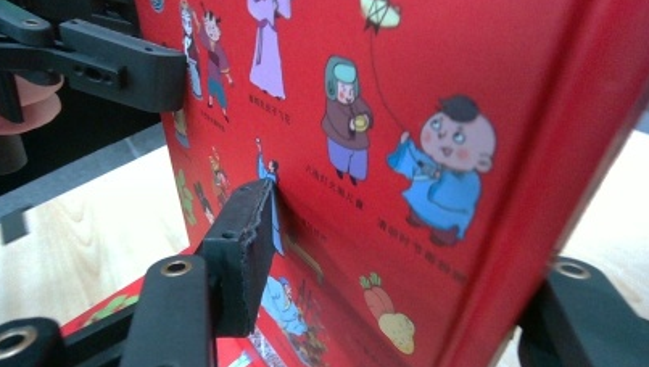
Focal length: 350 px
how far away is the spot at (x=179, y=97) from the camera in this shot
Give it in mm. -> 122 mm
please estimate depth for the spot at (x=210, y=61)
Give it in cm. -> 9.9 cm
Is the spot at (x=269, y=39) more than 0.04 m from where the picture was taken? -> yes
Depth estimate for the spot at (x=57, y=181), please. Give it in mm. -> 1416 mm
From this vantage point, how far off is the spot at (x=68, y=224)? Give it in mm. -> 332 mm
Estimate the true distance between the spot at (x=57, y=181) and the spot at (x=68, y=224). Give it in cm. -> 138.2 cm
